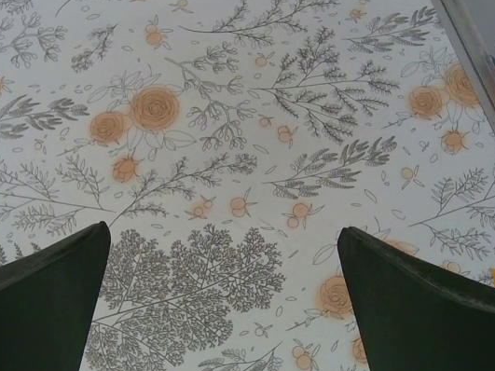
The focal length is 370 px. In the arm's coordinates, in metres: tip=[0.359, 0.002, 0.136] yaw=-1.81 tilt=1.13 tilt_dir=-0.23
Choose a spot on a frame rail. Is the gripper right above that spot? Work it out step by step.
Frame rail: at (473, 49)
Where the gripper would land: (230, 258)
Gap right in the picture ≈ 0.213 m
Gap up in the picture ≈ 0.179 m
Picture right, in the arm's axes = (cos(yaw), sin(yaw)) = (cos(-1.81), sin(-1.81)) = (-0.237, -0.972)
Picture up, in the arm's axes = (-sin(yaw), cos(yaw)) = (0.972, -0.237)
Move = gap right × picture right + gap up × picture up = 0.213 × (-0.237, -0.972) + 0.179 × (0.972, -0.237) = (0.124, -0.249) m
Target = tip + move = (0.359, 0.002) + (0.124, -0.249) = (0.483, -0.247) m
Length of the move = √(0.124² + (-0.249)²) = 0.278 m
Lined up (within 0.02 m)? 0.278 ≥ 0.02, so no
